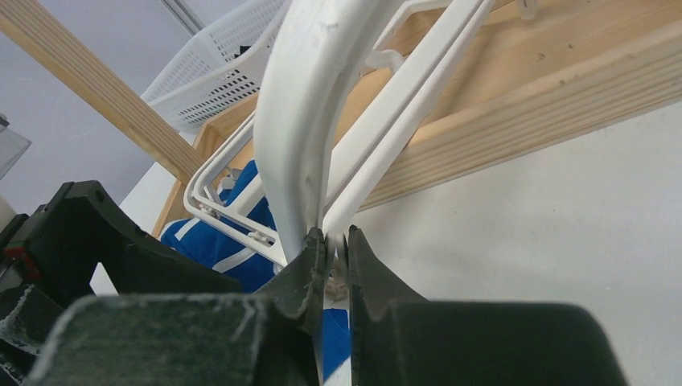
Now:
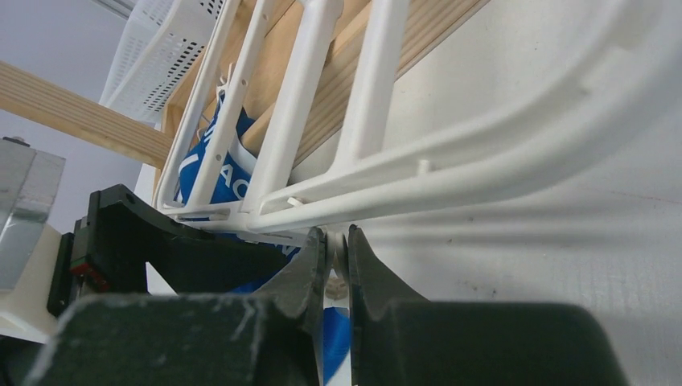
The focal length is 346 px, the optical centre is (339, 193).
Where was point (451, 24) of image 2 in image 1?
[488, 161]
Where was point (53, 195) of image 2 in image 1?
moved
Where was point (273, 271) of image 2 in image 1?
hidden
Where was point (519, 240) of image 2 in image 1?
hidden
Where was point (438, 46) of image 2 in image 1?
[472, 174]
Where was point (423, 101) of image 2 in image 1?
[448, 216]
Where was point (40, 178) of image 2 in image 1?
moved
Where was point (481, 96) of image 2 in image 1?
[499, 231]
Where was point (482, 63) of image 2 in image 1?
[506, 204]
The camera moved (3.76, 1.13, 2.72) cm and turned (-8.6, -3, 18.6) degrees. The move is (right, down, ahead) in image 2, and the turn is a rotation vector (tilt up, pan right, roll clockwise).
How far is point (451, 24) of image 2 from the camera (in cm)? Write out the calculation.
In image 1: (488, 161)
Lens distortion: small
Corrected for the turn = (488, 161) rotated by (8.6, 3, -18.6) degrees = (488, 55)
Parallax in x = 488 - 451 = 37 px
Pixels from centre = 488 - 339 = 149 px
Depth = (focal length · move right - pixels from centre · move ahead) / parallax = (346 · 3.76 - 149 · 2.72) / 37 = (1300.96 - 405.28) / 37 = 895.68 / 37 = 24.2 cm
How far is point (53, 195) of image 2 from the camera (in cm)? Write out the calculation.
In image 1: it moved, so can't triangulate
Estimated depth ≈ 12.5 cm
